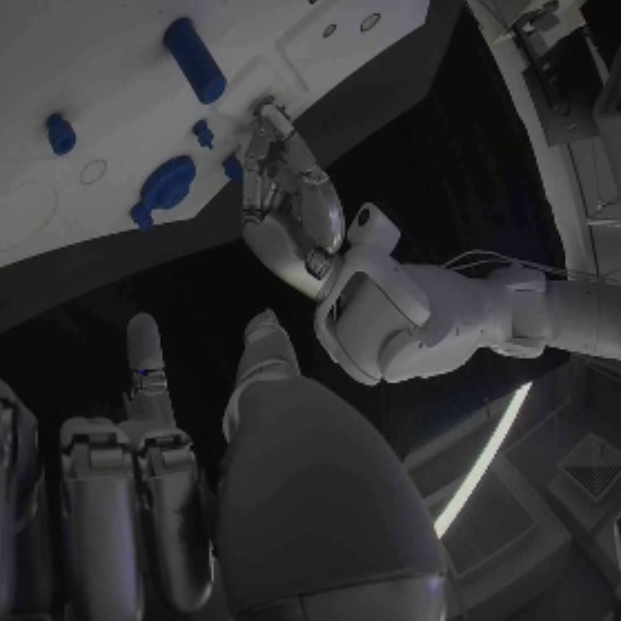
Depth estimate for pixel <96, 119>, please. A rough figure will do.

14 cm

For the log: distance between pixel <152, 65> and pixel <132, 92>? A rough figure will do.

2 cm

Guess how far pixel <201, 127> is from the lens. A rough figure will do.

25 cm

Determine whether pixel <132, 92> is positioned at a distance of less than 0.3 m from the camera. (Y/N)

Y

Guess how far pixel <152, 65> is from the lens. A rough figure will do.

14 cm

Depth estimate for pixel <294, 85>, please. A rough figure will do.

31 cm

